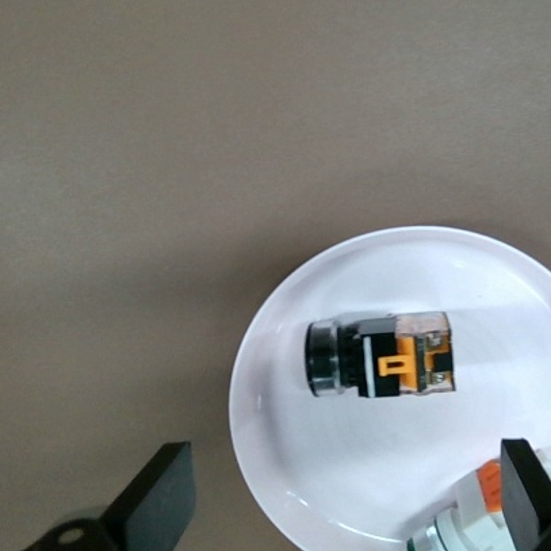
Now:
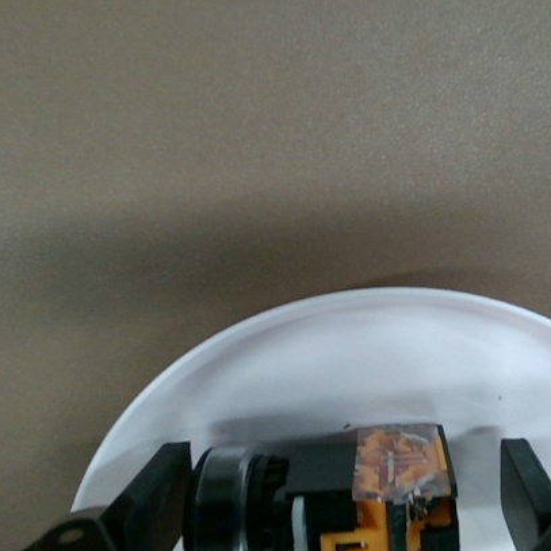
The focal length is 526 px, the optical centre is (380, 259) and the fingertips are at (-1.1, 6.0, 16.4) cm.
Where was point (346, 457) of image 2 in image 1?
[390, 322]
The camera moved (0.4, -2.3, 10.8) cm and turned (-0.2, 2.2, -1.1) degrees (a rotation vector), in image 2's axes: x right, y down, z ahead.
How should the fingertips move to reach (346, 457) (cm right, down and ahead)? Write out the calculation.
Same point in image 1: (390, 322)
Lens distortion: small
With the camera's turn undone = (390, 322) rotated by (0.2, -2.2, 1.1) degrees = (369, 320)
Parallax in y = 320 - 457 = -137 px
Pixels from centre = 320 - 259 = 61 px
Depth = (focal length * move down - pixels from centre * move ahead) / parallax = (526 * (-2.3) - 61 * 10.8) / (-137) = (-1209.8 - 658.8) / (-137) = -1868.6 / (-137) = 13.6 cm
Right of the camera = (x - centre x) * depth / focal length = (346 - 380) * 13.6 / 526 = -0.9 cm
Down from the camera = (y - centre y) * depth / focal length = (457 - 259) * 13.6 / 526 = 5.1 cm
Offset = (right, down, depth) - fingertips = (-0.9, 5.1, 13.6) - (-1.1, 6.0, 16.4) = (0.2, -0.9, -2.8) cm
If I closed now, would that point be between the fingertips? maybe
